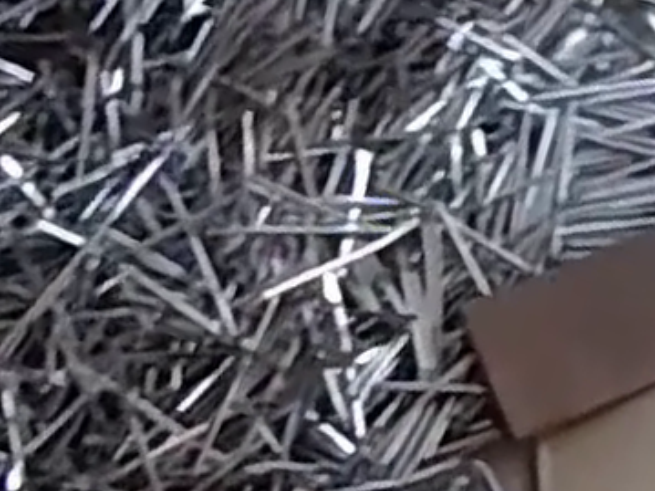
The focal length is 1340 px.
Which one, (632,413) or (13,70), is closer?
(632,413)

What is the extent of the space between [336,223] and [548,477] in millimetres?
181

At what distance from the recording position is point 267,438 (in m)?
0.658

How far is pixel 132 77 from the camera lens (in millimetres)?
772

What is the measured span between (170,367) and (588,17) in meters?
0.360

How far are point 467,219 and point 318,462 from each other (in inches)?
6.47

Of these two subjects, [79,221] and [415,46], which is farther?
[415,46]

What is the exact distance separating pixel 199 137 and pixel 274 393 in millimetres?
159

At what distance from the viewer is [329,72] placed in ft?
2.569

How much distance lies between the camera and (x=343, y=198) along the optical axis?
749 millimetres

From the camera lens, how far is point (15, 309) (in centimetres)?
69.0

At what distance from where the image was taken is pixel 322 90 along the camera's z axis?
0.780 metres

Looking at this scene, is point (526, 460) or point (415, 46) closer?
point (526, 460)

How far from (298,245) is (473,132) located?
4.91 inches

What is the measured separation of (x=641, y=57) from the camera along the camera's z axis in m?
0.816

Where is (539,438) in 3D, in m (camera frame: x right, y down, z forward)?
(0.109, 0.100, 0.684)

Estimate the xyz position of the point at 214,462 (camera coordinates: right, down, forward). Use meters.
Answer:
(-0.056, 0.107, 0.664)

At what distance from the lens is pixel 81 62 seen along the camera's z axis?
2.577 ft

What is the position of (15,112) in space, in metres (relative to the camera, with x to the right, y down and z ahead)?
(-0.176, -0.075, 0.777)

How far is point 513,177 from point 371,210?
84mm

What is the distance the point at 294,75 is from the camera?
777 mm
